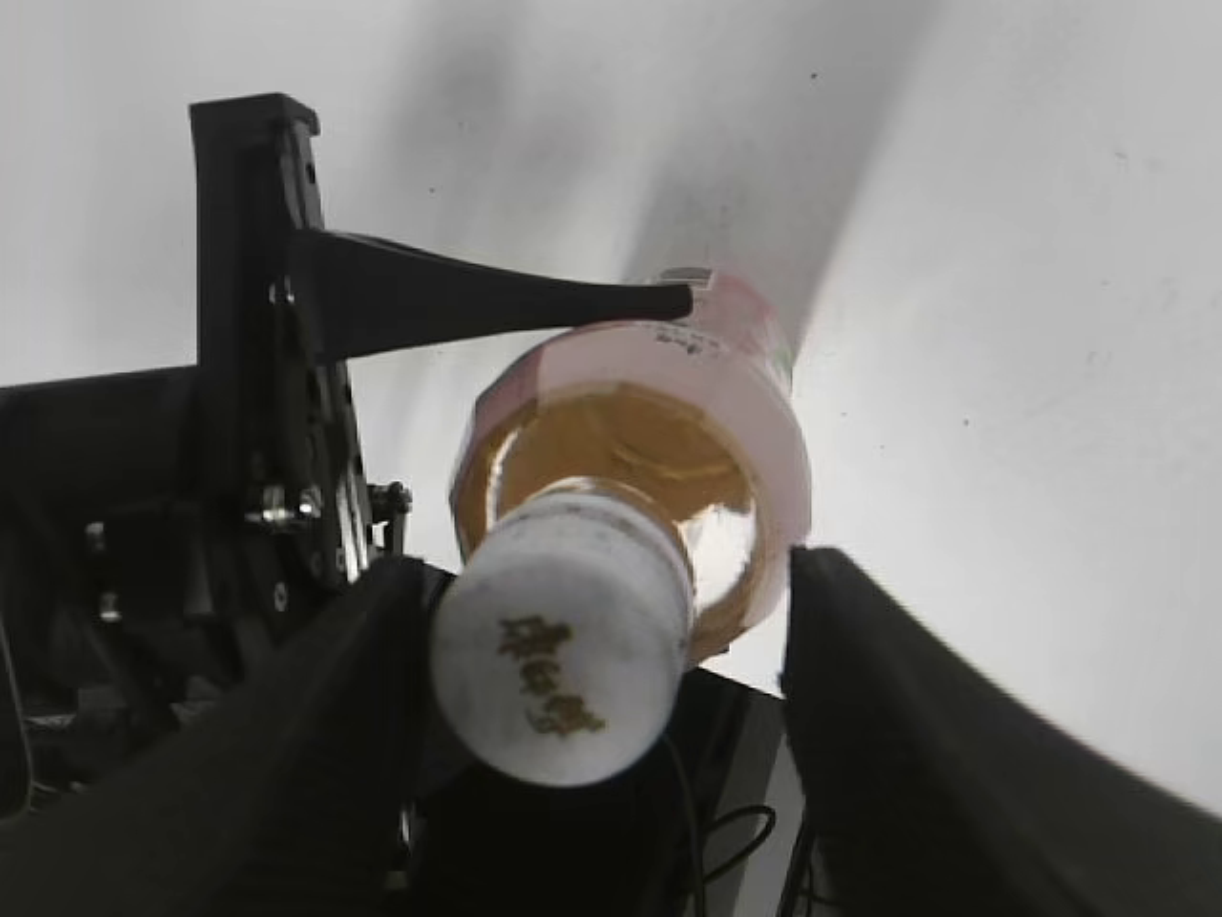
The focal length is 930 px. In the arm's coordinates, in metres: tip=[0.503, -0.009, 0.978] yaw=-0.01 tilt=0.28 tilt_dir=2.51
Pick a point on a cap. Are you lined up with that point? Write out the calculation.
Cap: at (564, 660)
Where the gripper would land: (606, 620)
Offset right in the image ≈ 0.000 m
Offset up in the image ≈ 0.005 m (measured in the arm's xy plane; from this camera angle, the point appears below the landing spot)
Image right, in the arm's axes = (cos(yaw), sin(yaw)) = (cos(-0.01), sin(-0.01)) = (1.000, -0.010)
Image up, in the arm's axes = (-sin(yaw), cos(yaw)) = (0.010, 1.000)
Move = offset right × image right + offset up × image up = 0.000 × (1.000, -0.010) + 0.005 × (0.010, 1.000) = (0.000, 0.005) m
Goal = tip + move = (0.503, -0.009) + (0.000, 0.005) = (0.503, -0.004) m
Length of the move = √(0.000² + 0.005²) = 0.005 m
Lined up (within 0.02 m)? 0.005 < 0.02, so yes
